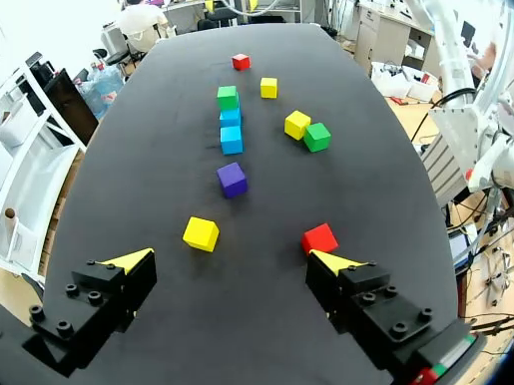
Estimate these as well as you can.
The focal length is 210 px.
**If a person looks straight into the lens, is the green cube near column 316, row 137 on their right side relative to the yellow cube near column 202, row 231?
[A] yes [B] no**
[B] no

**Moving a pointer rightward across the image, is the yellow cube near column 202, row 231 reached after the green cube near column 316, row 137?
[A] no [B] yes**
[A] no

